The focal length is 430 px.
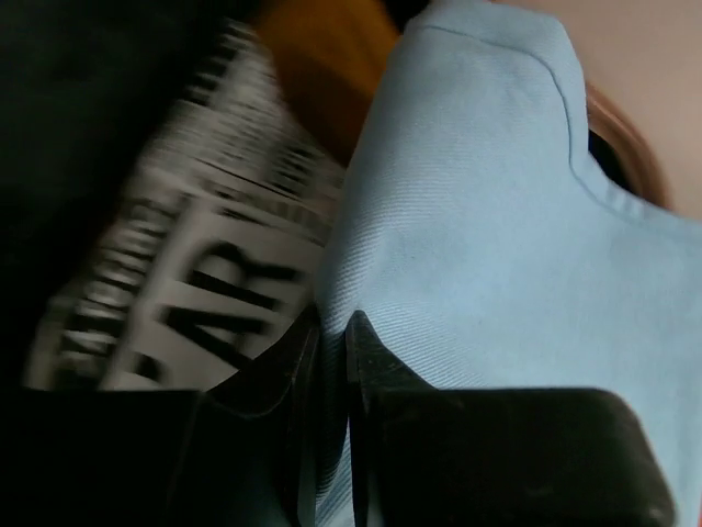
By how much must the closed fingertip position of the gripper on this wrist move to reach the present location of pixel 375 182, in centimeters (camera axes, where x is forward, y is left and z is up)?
(0.0, -1.3, 4.6)

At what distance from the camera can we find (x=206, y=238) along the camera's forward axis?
8.04 inches

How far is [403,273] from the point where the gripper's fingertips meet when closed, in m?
0.030

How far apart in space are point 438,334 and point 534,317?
5.9 cm

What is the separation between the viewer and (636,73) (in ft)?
1.126

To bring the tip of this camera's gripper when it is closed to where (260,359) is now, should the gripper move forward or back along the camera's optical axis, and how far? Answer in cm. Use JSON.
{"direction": "back", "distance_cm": 5.2}

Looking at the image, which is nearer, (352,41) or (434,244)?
(434,244)

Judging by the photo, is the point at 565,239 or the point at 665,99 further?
the point at 665,99

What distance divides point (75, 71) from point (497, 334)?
21.6 centimetres

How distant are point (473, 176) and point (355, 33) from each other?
0.443 feet

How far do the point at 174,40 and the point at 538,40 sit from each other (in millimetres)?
170

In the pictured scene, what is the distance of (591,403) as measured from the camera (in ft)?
0.111

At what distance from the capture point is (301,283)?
0.219 meters

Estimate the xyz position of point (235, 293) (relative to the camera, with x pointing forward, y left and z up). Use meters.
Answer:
(0.208, 0.058, -0.012)

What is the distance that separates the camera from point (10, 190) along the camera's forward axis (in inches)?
6.99

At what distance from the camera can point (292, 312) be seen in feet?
0.711

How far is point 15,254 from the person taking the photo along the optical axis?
0.598 feet

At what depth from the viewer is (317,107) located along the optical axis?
231 mm

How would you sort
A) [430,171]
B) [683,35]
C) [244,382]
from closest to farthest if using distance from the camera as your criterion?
[244,382] → [430,171] → [683,35]

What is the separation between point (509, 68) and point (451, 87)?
3.4 centimetres

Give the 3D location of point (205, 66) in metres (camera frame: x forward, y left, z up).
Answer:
(0.216, 0.075, 0.103)

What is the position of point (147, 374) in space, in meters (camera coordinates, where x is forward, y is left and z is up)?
(0.194, 0.094, -0.048)

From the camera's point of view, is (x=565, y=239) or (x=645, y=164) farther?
(x=645, y=164)

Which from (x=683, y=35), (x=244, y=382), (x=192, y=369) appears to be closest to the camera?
(x=244, y=382)

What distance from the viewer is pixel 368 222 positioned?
14.3 cm

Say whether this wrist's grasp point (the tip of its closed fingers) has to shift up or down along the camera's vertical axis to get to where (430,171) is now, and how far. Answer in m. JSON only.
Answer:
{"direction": "up", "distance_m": 0.052}

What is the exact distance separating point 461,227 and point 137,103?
0.164 m
